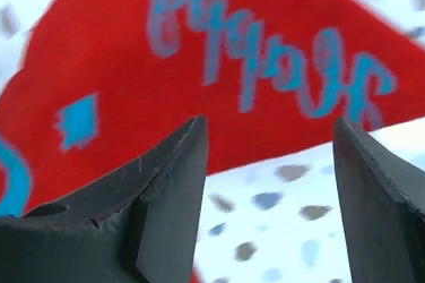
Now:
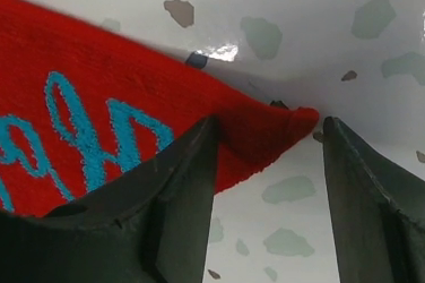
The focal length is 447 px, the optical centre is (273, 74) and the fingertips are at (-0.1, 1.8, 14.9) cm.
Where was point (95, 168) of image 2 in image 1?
[333, 92]
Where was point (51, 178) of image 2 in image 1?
[295, 93]
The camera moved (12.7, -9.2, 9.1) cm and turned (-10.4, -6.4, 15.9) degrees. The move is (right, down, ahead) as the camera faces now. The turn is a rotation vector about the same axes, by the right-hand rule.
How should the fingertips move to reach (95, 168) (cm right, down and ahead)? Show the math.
Match in image 1: (333, 92)
Lens distortion: small
Corrected for the turn = (333, 92) rotated by (10.4, 6.4, -15.9) degrees = (377, -14)
Disparity in x = 377 - 95 = 282 px
Pixels from centre = 377 - 273 = 104 px
Depth = (focal length * move right - pixels from centre * move ahead) / disparity = (447 * 12.7 - 104 * 9.1) / 282 = (5676.9 - 946.4) / 282 = 4730.5 / 282 = 16.8 cm
Right of the camera = (x - centre x) * depth / focal length = (95 - 273) * 16.8 / 447 = -6.7 cm
Down from the camera = (y - centre y) * depth / focal length = (168 - 74) * 16.8 / 447 = 3.5 cm
From the fingertips = (right, down, depth) - fingertips = (-6.7, 3.5, 16.8) - (-0.1, 1.8, 14.9) = (-6.6, 1.7, 1.9) cm
Is that point where the fingertips would close? no
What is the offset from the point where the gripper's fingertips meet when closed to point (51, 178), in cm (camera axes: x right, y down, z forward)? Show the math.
Match in image 1: (295, 93)
Lens distortion: small
Corrected for the turn = (295, 93) rotated by (10.4, 6.4, -15.9) degrees = (339, -2)
Disparity in x = 339 - 51 = 288 px
Pixels from centre = 339 - 273 = 66 px
Depth = (focal length * move right - pixels from centre * move ahead) / disparity = (447 * 12.7 - 66 * 9.1) / 288 = (5676.9 - 600.6) / 288 = 5076.3 / 288 = 17.6 cm
Right of the camera: about -8.9 cm
Down from the camera: about 4.1 cm
From the fingertips = (right, down, depth) - fingertips = (-8.9, 4.1, 17.6) - (-0.1, 1.8, 14.9) = (-8.8, 2.3, 2.7) cm
Is that point where the fingertips would close? no
